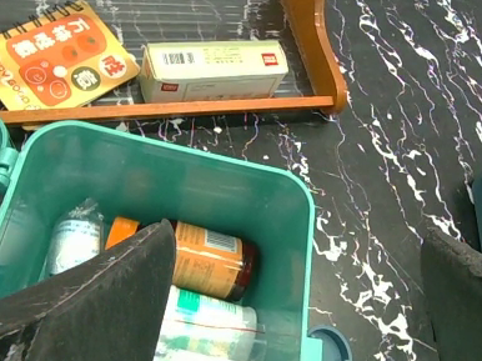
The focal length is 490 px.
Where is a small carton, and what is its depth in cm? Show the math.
Location: (180, 71)
Endpoints: (140, 72), (287, 69)
Span in the image = √((287 − 140)² + (72 − 69)²) = 147 px
Real span ≈ 11.9 cm
Depth = focal length × real span / span in the image = 490 × 11.9 / 147 = 39.7 cm
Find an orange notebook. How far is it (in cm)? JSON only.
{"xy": [61, 59], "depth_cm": 38.8}
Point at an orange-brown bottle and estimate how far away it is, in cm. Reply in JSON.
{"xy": [214, 265], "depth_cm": 32.4}
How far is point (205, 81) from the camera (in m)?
0.387
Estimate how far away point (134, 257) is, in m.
0.117
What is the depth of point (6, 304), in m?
0.087
